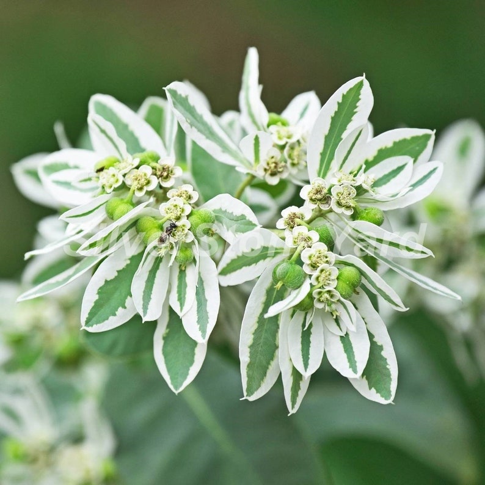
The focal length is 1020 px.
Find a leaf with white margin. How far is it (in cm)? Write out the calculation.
Position in the image: (260, 339)
Endpoints: (255, 399), (270, 264)
Apparent size = √((270 − 255)² + (399 − 264)²) = 136 px
Real size ≈ 2.9 cm
Depth = focal length × real size ÷ apparent size = 1020 × 2.9 ÷ 136 = 21.8 cm
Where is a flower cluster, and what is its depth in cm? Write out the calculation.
Position in the image: (225, 237)
Endpoints: (20, 185), (457, 295)
Apparent size = √((457 − 20)² + (295 − 185)²) = 451 px
Real size ≈ 10.0 cm
Depth = focal length × real size ÷ apparent size = 1020 × 10.0 ÷ 451 = 22.6 cm
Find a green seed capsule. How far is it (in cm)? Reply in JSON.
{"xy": [371, 215], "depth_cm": 22.0}
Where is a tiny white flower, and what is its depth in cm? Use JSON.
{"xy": [272, 167], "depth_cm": 23.7}
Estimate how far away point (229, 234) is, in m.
0.219
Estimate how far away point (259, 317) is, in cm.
22.1
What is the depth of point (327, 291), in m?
0.219
